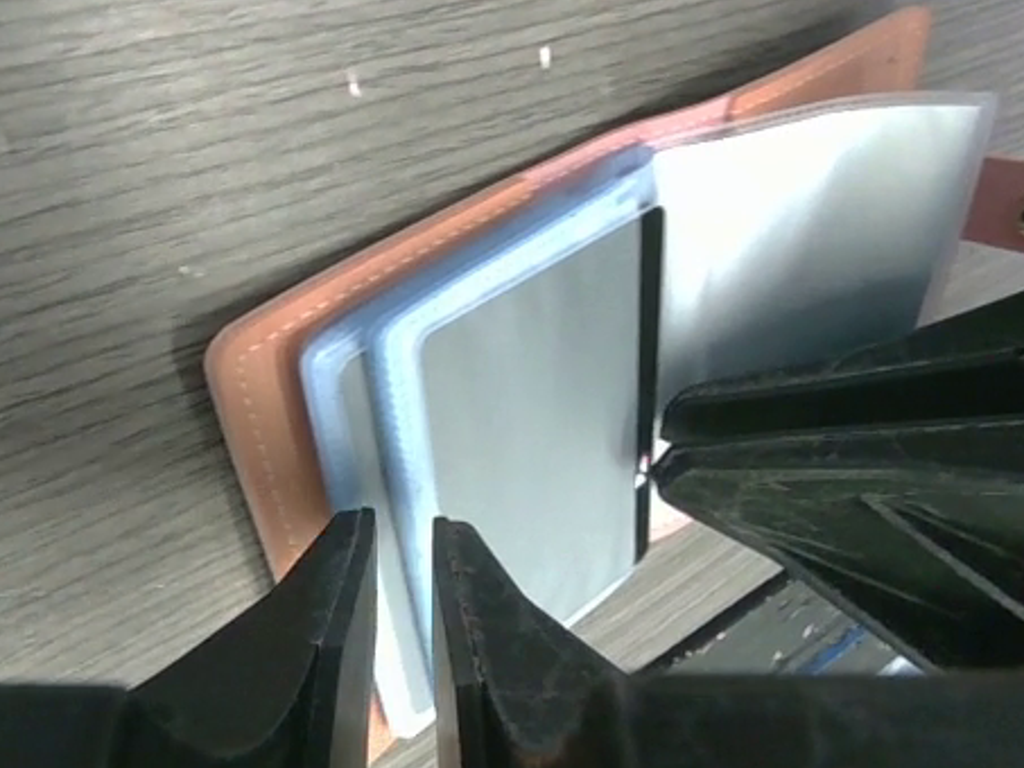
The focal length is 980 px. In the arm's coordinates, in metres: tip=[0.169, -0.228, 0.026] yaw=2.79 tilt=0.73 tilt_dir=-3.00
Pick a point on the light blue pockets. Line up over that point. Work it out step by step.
Light blue pockets: pixel (351, 398)
Where the gripper would land: (378, 518)
Offset right in the image ≈ -0.003 m
Offset up in the image ≈ 0.022 m
Image right, in the arm's axes = (cos(yaw), sin(yaw)) = (cos(2.79), sin(2.79)) = (-0.939, 0.344)
Image up, in the arm's axes = (-sin(yaw), cos(yaw)) = (-0.344, -0.939)
Move = offset right × image right + offset up × image up = -0.003 × (-0.939, 0.344) + 0.022 × (-0.344, -0.939) = (-0.005, -0.022) m
Target = tip + move = (0.169, -0.228) + (-0.005, -0.022) = (0.164, -0.250) m
Distance to move = √((-0.005)² + (-0.022)²) = 0.023 m
Lined up before the move (within 0.02 m)? 0.023 ≥ 0.02, so no
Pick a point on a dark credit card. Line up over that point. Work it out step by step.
Dark credit card: pixel (532, 432)
Where the gripper would land: (378, 518)
Offset right in the image ≈ 0.032 m
Offset up in the image ≈ 0.004 m
Image right, in the arm's axes = (cos(yaw), sin(yaw)) = (cos(2.79), sin(2.79)) = (-0.939, 0.344)
Image up, in the arm's axes = (-sin(yaw), cos(yaw)) = (-0.344, -0.939)
Move = offset right × image right + offset up × image up = 0.032 × (-0.939, 0.344) + 0.004 × (-0.344, -0.939) = (-0.031, 0.007) m
Target = tip + move = (0.169, -0.228) + (-0.031, 0.007) = (0.138, -0.221) m
Distance to move = √((-0.031)² + 0.007²) = 0.032 m
Lined up before the move (within 0.02 m)? 0.032 ≥ 0.02, so no
